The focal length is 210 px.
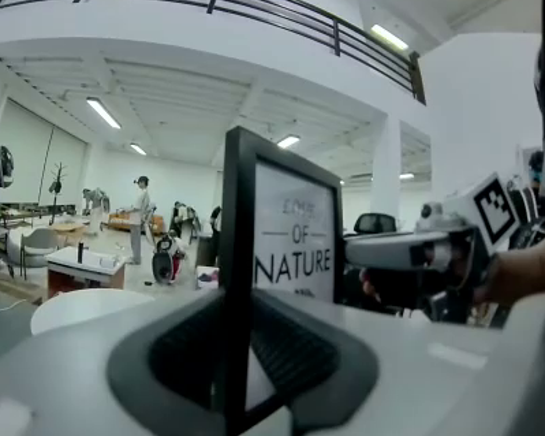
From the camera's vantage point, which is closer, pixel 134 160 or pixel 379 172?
pixel 379 172

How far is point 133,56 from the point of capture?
1521 millimetres

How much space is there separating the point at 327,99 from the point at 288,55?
63.3 cm

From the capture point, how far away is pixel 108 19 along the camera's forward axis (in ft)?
3.07

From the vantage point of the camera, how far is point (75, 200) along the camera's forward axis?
14.094ft

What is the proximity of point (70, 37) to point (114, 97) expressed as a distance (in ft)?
5.64

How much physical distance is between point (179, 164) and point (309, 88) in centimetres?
481.4

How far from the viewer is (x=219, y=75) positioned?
2026 millimetres

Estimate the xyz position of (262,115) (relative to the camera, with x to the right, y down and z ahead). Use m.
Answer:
(-0.118, -1.667, 3.108)

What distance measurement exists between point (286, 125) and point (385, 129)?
176.3 cm

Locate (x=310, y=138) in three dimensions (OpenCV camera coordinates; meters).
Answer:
(0.802, -1.567, 3.967)

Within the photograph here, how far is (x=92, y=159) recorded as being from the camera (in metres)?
4.30

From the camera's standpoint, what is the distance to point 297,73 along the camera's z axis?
1646 millimetres

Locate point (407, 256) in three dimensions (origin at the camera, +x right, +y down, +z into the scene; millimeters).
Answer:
(123, 37, 177)

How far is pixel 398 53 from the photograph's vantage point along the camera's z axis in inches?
97.19

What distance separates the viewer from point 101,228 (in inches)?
176.66

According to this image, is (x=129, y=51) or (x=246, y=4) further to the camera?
(x=246, y=4)

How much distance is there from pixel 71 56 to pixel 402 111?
4194 mm

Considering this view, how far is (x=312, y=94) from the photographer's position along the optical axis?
194.7cm

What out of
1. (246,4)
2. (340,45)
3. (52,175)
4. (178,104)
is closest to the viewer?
(246,4)

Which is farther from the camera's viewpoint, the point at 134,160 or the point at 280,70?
the point at 134,160

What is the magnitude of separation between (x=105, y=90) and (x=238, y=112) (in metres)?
1.97

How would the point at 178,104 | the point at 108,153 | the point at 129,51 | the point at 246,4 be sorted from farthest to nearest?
the point at 108,153 > the point at 178,104 > the point at 246,4 > the point at 129,51
